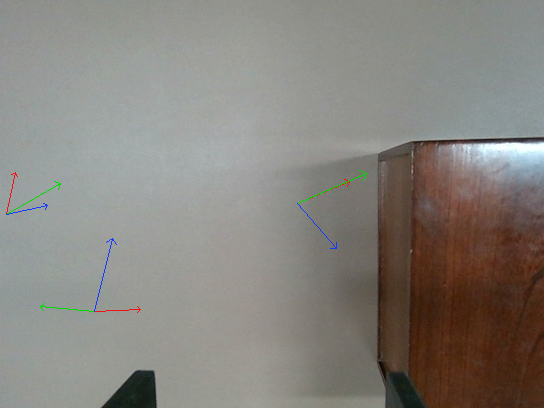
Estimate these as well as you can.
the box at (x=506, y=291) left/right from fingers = Right: 23.5 cm.
